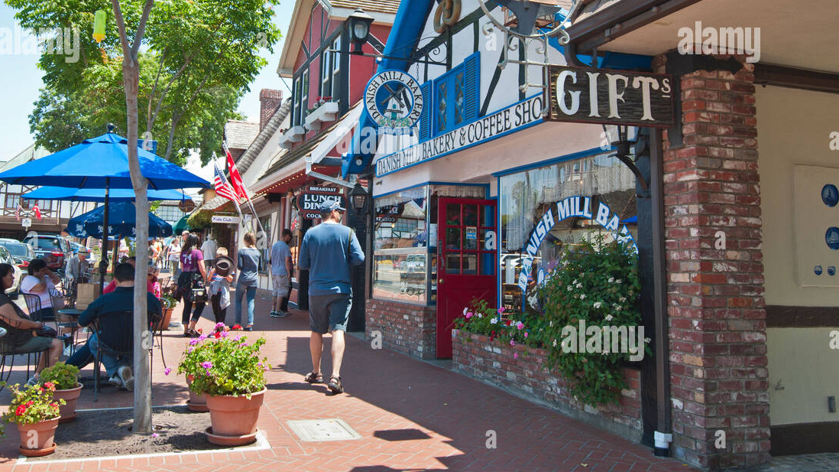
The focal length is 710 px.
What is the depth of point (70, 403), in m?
5.672
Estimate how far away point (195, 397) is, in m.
6.297
